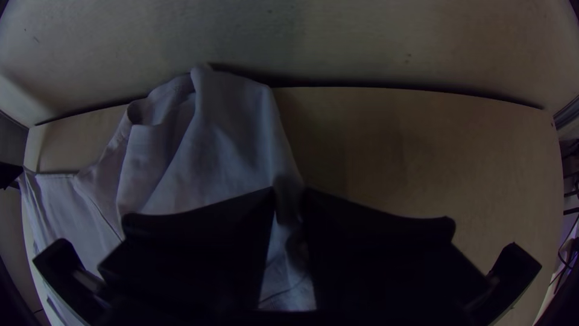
Query: Pixel (144, 84) is how far from the camera? Reply in plain English.
Result: The estimated depth of pixel (144, 84) from the camera is 0.156 metres.
Query: What's the distance to pixel (409, 54) from the camera position? Reply in plain English.
Result: Looking through the camera, pixel (409, 54) is about 0.115 metres away.
Query: what depth is pixel (133, 189) at
Reply in plain English.
Result: In this image, the depth of pixel (133, 189) is roughly 0.107 metres.
Query: From pixel (316, 20), how far is pixel (144, 84)? Reply in plain English.
Result: Straight-line distance, pixel (316, 20) to pixel (144, 84): 0.161 metres.
Query: please estimate depth for pixel (316, 20)
Reply in plain English.
Result: From the lens, pixel (316, 20) is about 0.101 metres away.
Query: Tell me the distance between the camera and pixel (196, 179). Reply in plain English.
Result: Seen from the camera, pixel (196, 179) lies at a depth of 0.107 metres.
Query: How far is pixel (259, 31) from pixel (196, 179)? Reply in plain English.
Result: Straight-line distance, pixel (259, 31) to pixel (196, 179): 0.093 metres.
